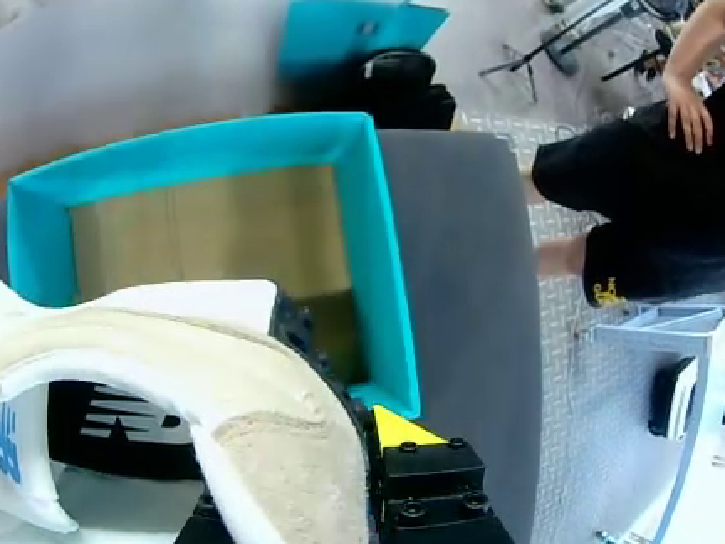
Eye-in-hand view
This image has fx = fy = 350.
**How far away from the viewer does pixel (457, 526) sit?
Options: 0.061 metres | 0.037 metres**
0.061 metres

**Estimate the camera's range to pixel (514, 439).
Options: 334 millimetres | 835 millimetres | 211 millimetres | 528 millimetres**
528 millimetres

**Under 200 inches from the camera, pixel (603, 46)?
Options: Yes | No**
Yes

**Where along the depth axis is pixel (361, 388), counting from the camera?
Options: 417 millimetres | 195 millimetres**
417 millimetres

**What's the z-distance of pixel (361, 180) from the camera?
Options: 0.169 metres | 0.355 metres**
0.355 metres

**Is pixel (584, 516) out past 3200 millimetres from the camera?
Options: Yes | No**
No

